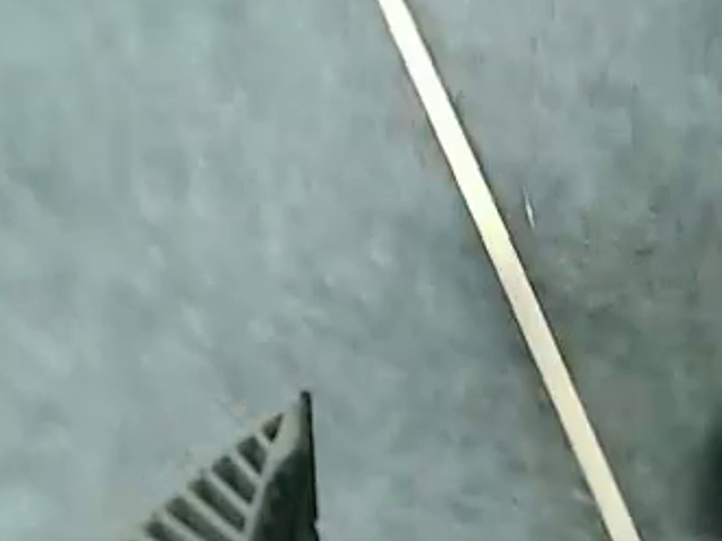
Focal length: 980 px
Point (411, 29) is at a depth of 22.5 centimetres.
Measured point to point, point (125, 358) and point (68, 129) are 5.1 centimetres apart.
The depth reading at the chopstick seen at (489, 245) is 22.1 centimetres.
